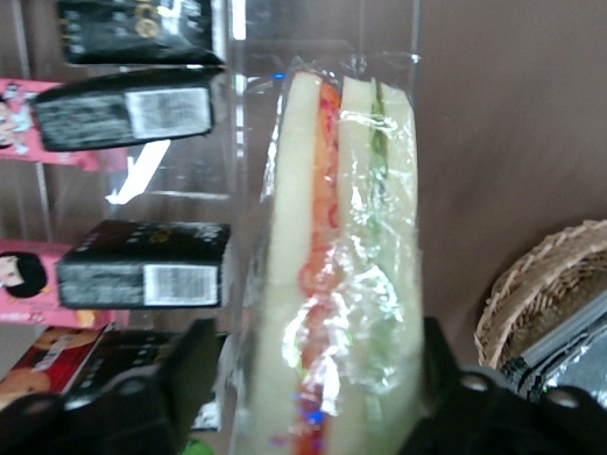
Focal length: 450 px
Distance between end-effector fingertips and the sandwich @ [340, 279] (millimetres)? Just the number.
36

